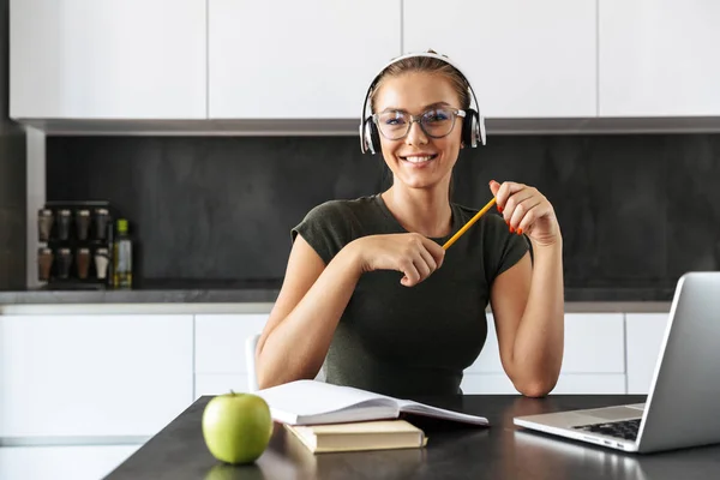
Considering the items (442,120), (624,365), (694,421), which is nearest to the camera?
(694,421)

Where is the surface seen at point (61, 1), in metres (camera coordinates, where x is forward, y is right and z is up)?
(3.15, -1.05, 0.84)

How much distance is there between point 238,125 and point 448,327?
6.08 ft

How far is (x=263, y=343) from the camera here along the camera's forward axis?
1.59 meters

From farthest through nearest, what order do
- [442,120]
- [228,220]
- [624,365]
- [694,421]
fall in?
1. [228,220]
2. [624,365]
3. [442,120]
4. [694,421]

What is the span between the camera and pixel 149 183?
3.54m

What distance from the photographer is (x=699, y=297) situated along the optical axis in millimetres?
987

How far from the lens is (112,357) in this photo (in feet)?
9.46

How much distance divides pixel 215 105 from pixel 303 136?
0.48 m

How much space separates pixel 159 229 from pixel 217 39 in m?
0.83

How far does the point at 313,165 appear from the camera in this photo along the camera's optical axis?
3555 millimetres

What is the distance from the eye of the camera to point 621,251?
3535 mm

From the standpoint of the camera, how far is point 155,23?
3.16m

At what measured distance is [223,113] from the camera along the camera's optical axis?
318 cm

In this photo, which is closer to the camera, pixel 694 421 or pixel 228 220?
pixel 694 421

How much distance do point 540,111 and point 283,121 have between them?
92cm

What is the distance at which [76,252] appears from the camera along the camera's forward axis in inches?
134

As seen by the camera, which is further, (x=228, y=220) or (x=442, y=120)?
(x=228, y=220)

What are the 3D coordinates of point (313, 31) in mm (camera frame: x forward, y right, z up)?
(3158, -164, 737)

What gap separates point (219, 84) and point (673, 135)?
1.78 metres

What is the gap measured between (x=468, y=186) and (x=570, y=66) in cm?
64

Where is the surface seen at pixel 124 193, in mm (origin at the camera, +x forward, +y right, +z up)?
(3531, -933, 183)
